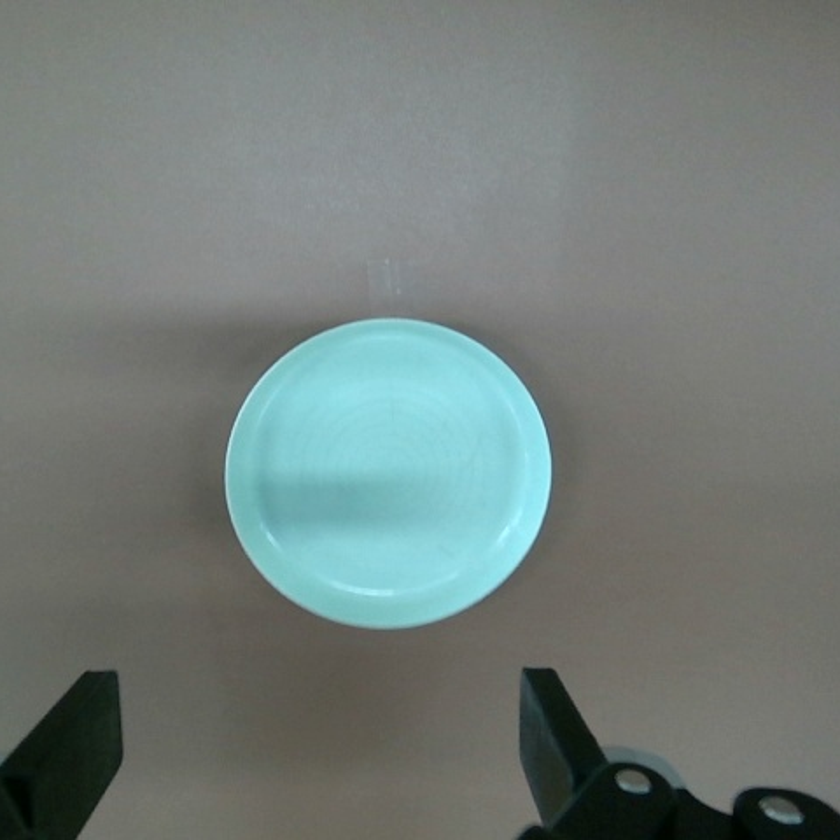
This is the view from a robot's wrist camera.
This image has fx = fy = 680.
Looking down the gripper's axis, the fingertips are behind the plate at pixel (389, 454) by 0.24 meters.
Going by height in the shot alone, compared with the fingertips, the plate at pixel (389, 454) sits higher.
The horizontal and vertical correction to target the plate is 0.03 meters right and 0.03 meters up.
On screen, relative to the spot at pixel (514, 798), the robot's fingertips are higher.
